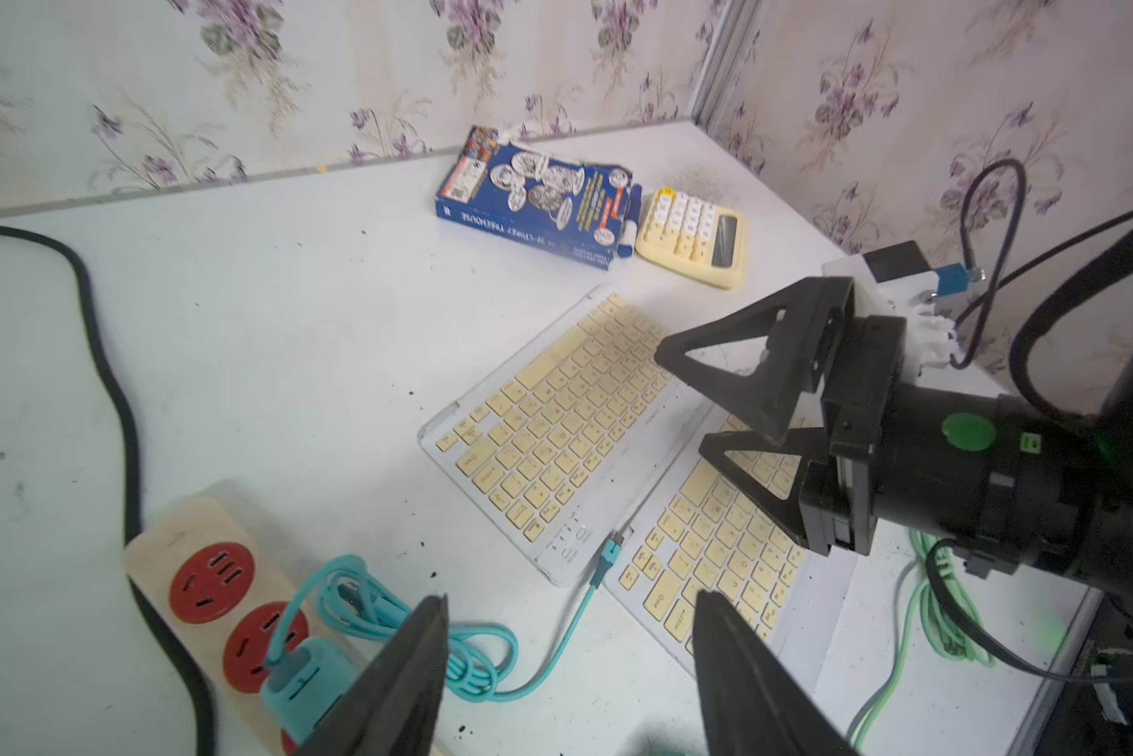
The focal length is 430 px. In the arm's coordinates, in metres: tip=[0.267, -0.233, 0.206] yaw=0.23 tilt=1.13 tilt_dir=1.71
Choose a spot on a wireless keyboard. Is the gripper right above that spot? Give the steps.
Wireless keyboard: at (560, 442)
Going straight down, the gripper lands at: (514, 682)
Offset right in the picture ≈ 0.023 m
Offset up in the picture ≈ 0.149 m
Picture right, in the arm's axes = (cos(yaw), sin(yaw)) = (cos(0.23), sin(0.23)) = (0.974, 0.228)
Picture up, in the arm's axes = (-sin(yaw), cos(yaw)) = (-0.228, 0.974)
Move = offset right × picture right + offset up × picture up = 0.023 × (0.974, 0.228) + 0.149 × (-0.228, 0.974) = (-0.012, 0.150) m
Target = tip + move = (0.267, -0.233) + (-0.012, 0.150) = (0.255, -0.083) m
Length of the move = √((-0.012)² + 0.150²) = 0.150 m
Lined up (within 0.02 m)? 0.150 ≥ 0.02, so no
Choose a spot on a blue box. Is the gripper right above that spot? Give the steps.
Blue box: at (551, 201)
Going straight down, the gripper lands at: (514, 682)
Offset right in the picture ≈ 0.004 m
Offset up in the picture ≈ 0.409 m
Picture right, in the arm's axes = (cos(yaw), sin(yaw)) = (cos(0.23), sin(0.23)) = (0.974, 0.228)
Picture up, in the arm's axes = (-sin(yaw), cos(yaw)) = (-0.228, 0.974)
Move = offset right × picture right + offset up × picture up = 0.004 × (0.974, 0.228) + 0.409 × (-0.228, 0.974) = (-0.089, 0.399) m
Target = tip + move = (0.267, -0.233) + (-0.089, 0.399) = (0.178, 0.166) m
Length of the move = √((-0.089)² + 0.399²) = 0.409 m
Lined up (within 0.02 m)? 0.409 ≥ 0.02, so no
